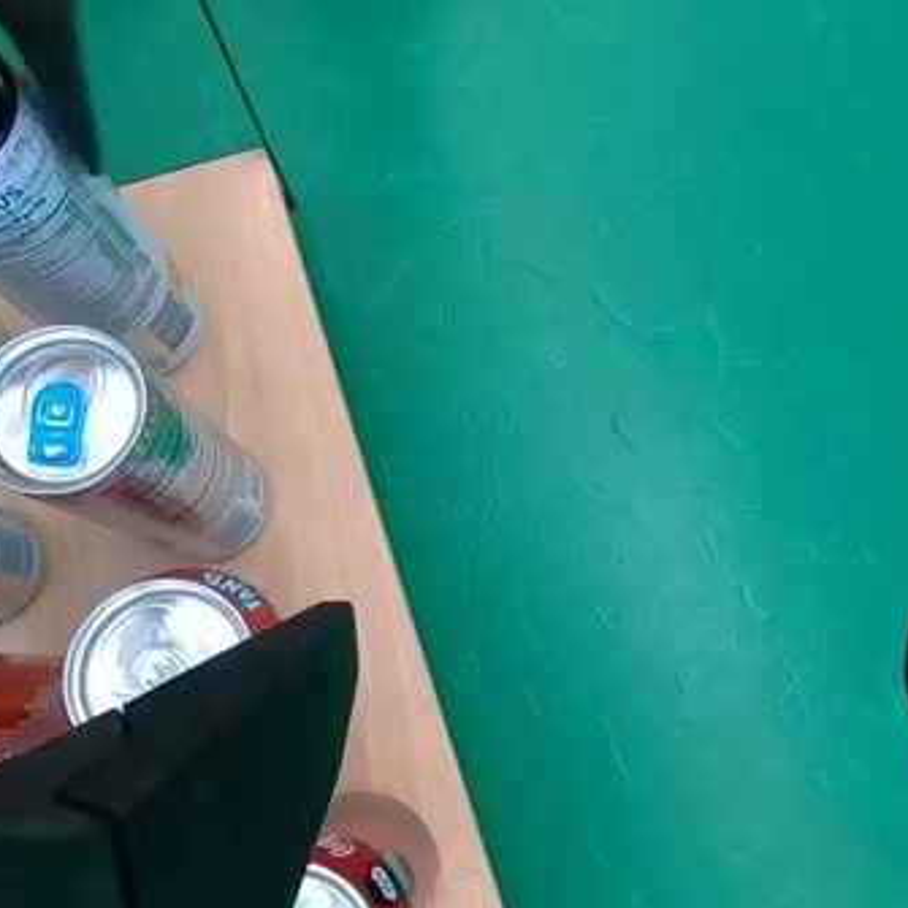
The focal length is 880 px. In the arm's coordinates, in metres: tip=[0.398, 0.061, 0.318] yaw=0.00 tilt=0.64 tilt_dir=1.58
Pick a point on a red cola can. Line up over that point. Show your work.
Red cola can: pixel (193, 611)
Where the gripper would land: (572, 718)
Gap right in the image: about -0.114 m
Gap up in the image: about 0.025 m
Image right, in the arm's axes = (cos(yaw), sin(yaw)) = (cos(0.00), sin(0.00)) = (1.000, 0.000)
Image up, in the arm's axes = (-sin(yaw), cos(yaw)) = (0.000, 1.000)
Move = gap right * image right + gap up * image up = -0.114 * (1.000, 0.000) + 0.025 * (0.000, 1.000) = (-0.114, 0.025) m
Goal = tip + move = (0.398, 0.061) + (-0.114, 0.025) = (0.284, 0.086) m
Length of the move = sqrt((-0.114)^2 + 0.025^2) = 0.117 m
Lined up to begin with (within 0.02 m)? 0.117 >= 0.02, so no
